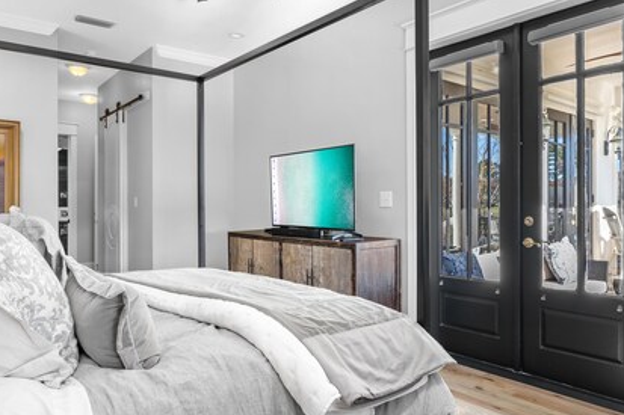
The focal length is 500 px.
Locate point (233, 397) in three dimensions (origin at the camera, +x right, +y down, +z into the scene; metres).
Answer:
(-0.19, 0.46, 1.22)

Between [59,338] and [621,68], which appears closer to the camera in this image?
[59,338]

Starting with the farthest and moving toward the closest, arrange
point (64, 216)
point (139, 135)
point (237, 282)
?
point (64, 216) > point (139, 135) > point (237, 282)

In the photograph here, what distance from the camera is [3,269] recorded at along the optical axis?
1153 mm

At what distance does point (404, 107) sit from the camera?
3.53 metres

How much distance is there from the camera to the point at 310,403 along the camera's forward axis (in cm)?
128

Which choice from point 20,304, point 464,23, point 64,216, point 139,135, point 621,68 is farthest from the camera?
point 64,216

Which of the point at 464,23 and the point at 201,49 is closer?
the point at 464,23

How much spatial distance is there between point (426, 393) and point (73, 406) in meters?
1.11

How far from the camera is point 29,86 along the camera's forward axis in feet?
14.3

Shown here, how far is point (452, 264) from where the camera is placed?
346cm

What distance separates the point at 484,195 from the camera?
331cm

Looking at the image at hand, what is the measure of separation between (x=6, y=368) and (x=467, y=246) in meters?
2.84

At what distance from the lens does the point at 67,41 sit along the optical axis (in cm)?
475

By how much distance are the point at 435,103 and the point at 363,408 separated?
259 cm

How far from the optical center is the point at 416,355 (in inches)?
63.8

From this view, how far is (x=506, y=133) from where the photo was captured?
10.3ft

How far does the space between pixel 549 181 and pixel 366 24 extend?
1.80 meters

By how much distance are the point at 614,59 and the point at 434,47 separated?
116 centimetres

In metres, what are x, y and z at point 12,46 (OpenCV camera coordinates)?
(-1.54, -0.83, 2.59)

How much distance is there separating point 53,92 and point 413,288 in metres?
3.56

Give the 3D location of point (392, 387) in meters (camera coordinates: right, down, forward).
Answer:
(0.23, 0.53, 1.48)
